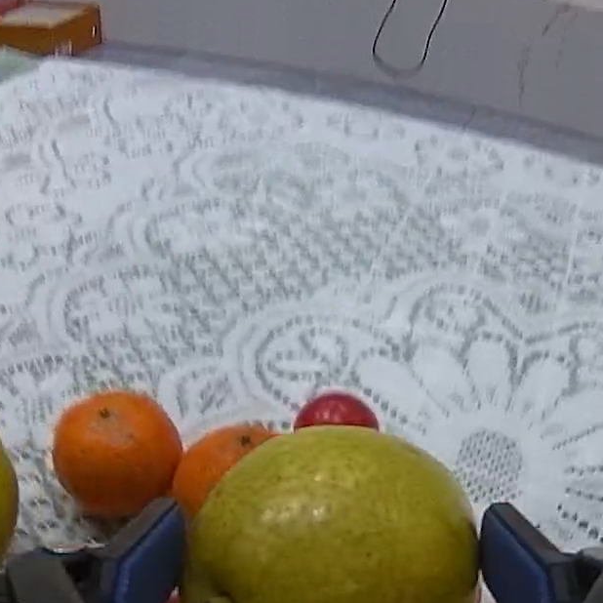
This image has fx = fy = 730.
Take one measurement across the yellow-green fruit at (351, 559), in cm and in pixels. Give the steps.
Physical size ≈ 5.2 cm
Endpoints: (185, 559), (477, 559)
Apparent size = 477 - 185 = 292 px
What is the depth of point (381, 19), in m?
1.59
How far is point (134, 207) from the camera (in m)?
0.40
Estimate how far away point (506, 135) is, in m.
1.54
